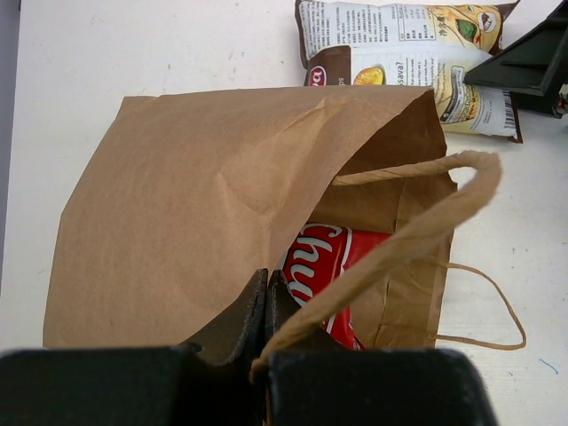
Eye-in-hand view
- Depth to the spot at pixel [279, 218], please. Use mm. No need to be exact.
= 174
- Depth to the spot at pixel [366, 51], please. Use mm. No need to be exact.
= 369
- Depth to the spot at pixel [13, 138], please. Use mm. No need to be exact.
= 459
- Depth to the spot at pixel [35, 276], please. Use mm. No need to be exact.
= 430
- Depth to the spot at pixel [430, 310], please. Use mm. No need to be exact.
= 333
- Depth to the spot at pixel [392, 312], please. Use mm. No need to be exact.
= 335
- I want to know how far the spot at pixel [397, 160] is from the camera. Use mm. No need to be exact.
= 238
